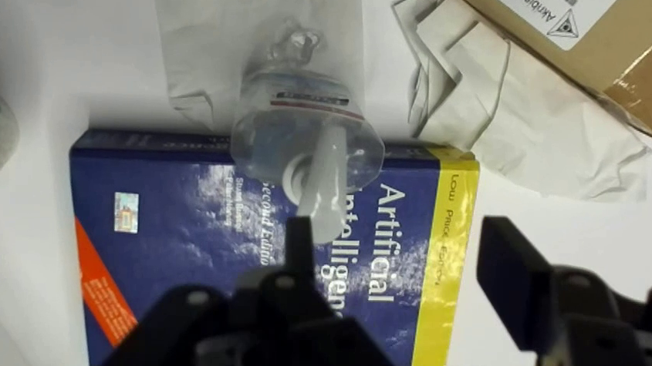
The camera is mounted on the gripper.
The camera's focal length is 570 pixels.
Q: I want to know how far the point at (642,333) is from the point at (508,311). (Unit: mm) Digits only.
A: 34
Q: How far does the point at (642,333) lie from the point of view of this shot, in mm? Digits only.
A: 119
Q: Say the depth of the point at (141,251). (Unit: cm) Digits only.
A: 33.1
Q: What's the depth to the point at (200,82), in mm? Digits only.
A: 340
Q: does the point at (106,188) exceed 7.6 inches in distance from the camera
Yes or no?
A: yes
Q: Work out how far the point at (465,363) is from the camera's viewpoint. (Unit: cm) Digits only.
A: 43.8
